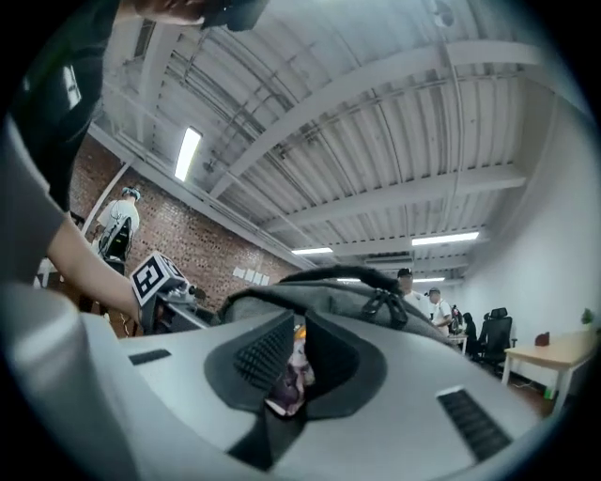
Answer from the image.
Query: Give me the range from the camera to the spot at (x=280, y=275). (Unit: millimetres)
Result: The spot at (x=280, y=275) sits about 4489 millimetres away.
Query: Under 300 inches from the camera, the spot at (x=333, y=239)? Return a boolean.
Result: True
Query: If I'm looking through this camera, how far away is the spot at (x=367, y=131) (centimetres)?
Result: Estimated at 134.5 centimetres.
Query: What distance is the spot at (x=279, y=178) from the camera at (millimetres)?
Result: 2342 millimetres or so.
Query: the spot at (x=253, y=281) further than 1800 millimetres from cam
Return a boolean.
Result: True
